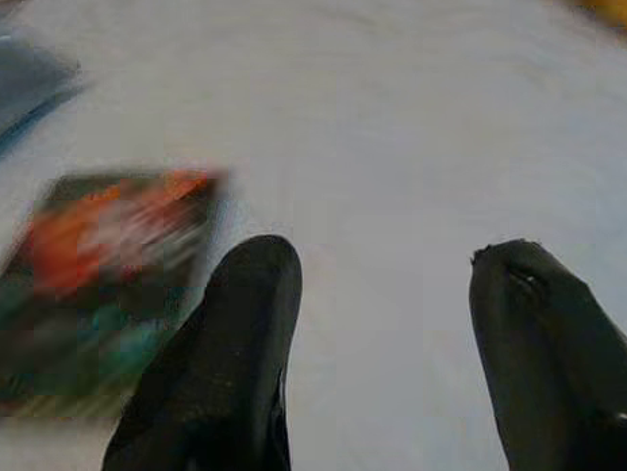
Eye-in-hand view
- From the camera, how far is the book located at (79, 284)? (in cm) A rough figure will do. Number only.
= 39
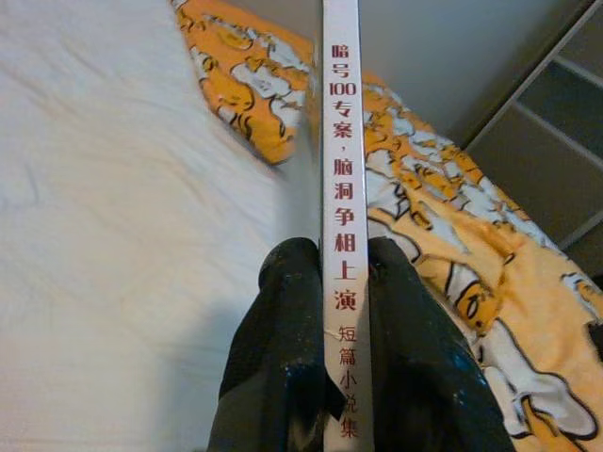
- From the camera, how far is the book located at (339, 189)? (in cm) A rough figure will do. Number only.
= 8
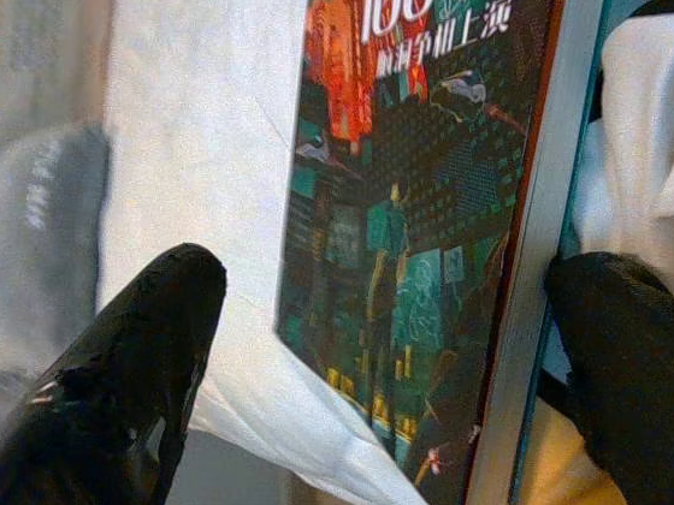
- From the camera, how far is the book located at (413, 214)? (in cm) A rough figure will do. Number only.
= 13
